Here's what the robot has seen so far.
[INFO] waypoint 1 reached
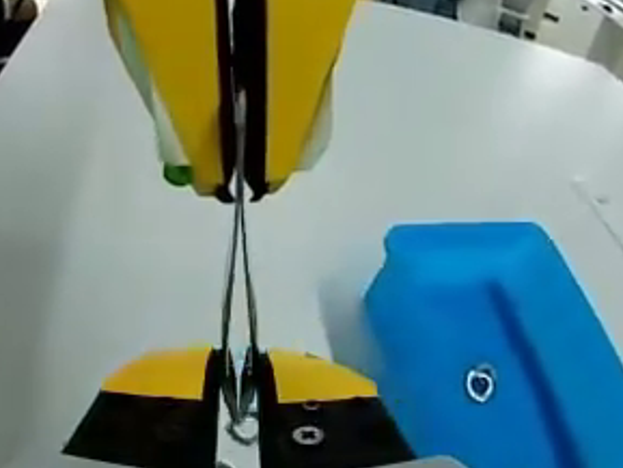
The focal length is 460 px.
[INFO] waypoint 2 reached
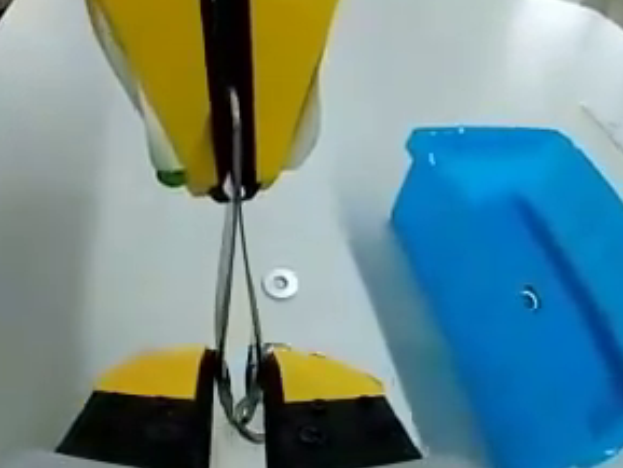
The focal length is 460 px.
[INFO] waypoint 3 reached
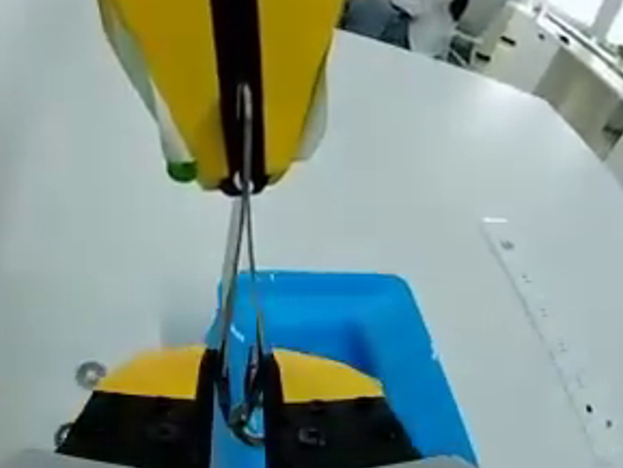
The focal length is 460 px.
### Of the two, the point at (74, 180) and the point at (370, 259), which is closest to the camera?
point at (74, 180)

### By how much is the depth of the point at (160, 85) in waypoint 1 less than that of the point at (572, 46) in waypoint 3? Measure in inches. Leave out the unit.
100.2

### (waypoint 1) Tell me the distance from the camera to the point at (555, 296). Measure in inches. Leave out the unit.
10.0

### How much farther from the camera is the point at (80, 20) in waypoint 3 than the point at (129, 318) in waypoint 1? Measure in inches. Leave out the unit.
8.9

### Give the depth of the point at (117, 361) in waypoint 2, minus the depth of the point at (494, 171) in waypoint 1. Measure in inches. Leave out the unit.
-9.7

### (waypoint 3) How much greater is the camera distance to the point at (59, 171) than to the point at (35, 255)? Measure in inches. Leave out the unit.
1.9

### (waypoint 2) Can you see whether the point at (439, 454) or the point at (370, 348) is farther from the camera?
point at (370, 348)

